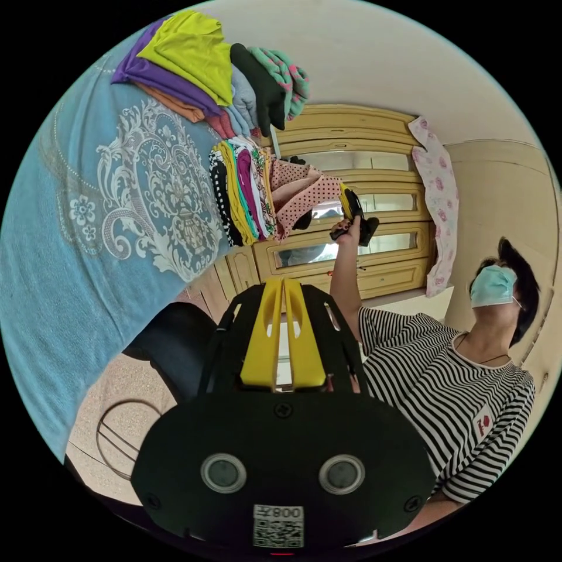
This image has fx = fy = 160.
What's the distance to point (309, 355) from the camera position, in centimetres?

7.0 centimetres

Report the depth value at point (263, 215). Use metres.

0.530 metres

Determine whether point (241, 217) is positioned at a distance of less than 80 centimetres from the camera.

Yep

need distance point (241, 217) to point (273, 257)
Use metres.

0.997 metres

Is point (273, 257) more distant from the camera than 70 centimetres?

Yep

